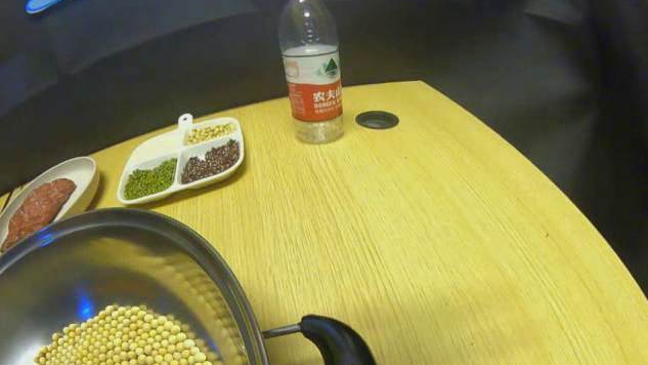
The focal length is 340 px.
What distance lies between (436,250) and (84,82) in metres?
0.540

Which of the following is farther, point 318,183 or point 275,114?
point 275,114

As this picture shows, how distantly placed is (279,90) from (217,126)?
5.22 inches

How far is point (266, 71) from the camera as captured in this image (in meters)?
0.482

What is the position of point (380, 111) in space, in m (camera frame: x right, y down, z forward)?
(0.078, -0.116, 0.449)

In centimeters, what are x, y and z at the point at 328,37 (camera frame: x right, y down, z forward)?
(0.7, -17.5, 31.3)

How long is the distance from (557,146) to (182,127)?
0.646 m

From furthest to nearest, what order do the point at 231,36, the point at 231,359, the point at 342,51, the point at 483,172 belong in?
the point at 342,51 → the point at 231,36 → the point at 483,172 → the point at 231,359

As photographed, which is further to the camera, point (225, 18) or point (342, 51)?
point (342, 51)

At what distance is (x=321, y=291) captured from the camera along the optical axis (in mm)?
219

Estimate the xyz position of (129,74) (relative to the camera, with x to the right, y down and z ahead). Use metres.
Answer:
(-0.282, -0.209, 0.415)

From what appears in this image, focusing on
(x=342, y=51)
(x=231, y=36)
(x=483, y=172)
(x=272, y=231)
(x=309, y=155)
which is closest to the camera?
(x=272, y=231)

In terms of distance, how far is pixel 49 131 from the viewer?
1.357 feet

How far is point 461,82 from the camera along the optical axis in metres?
0.527

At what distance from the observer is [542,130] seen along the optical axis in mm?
516

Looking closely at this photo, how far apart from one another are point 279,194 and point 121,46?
364mm

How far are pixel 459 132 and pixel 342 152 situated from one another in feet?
0.516

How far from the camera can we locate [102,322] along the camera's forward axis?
0.575 ft

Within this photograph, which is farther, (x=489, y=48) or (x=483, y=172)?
(x=489, y=48)

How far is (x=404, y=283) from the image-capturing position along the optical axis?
218 millimetres

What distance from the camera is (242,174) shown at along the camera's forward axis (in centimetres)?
35.2

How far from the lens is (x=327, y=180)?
1.071 ft

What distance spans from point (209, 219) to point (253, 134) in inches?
6.89
